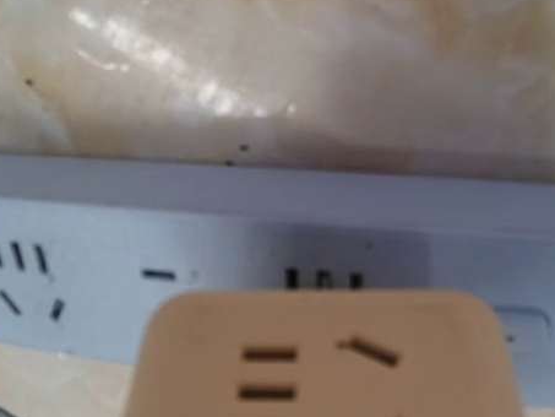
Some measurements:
Measured from the camera, the spot at (297, 16) is 0.125 m away.
Between the spot at (185, 178) and the spot at (510, 288), the one more in the foreground is the spot at (510, 288).
The real-world distance between the spot at (297, 16) and the spot at (256, 285) is approximately 0.055 m.
The real-world distance between the spot at (221, 167) and the spot at (70, 9) is approximately 0.050 m.
